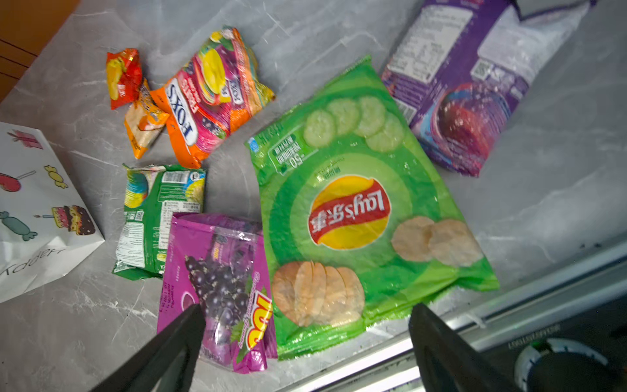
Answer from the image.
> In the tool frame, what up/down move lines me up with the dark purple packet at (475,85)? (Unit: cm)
up by 7.8
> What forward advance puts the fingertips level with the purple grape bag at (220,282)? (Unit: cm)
9.9
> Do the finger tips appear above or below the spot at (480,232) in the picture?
below
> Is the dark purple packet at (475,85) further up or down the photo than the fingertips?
up
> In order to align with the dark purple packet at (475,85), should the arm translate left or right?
right
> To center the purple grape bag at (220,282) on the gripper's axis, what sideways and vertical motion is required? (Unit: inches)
left by 3.3, down by 3.6
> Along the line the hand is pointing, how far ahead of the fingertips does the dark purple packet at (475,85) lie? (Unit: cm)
13.9
